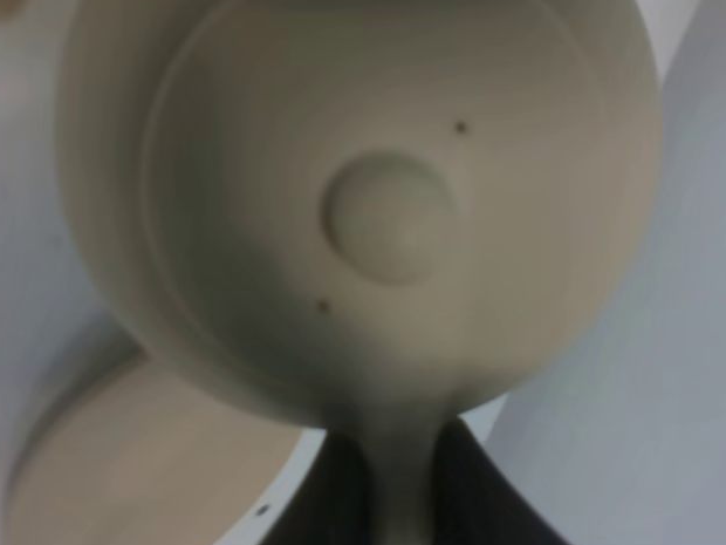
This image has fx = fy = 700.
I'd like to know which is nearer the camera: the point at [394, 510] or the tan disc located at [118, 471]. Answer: point at [394, 510]
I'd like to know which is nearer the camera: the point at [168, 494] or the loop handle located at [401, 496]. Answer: loop handle located at [401, 496]
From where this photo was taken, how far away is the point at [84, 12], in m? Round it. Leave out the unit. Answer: 0.14
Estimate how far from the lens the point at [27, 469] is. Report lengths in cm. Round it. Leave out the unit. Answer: 19
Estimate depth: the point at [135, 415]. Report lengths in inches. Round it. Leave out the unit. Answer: 8
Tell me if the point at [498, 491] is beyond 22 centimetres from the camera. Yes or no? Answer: No
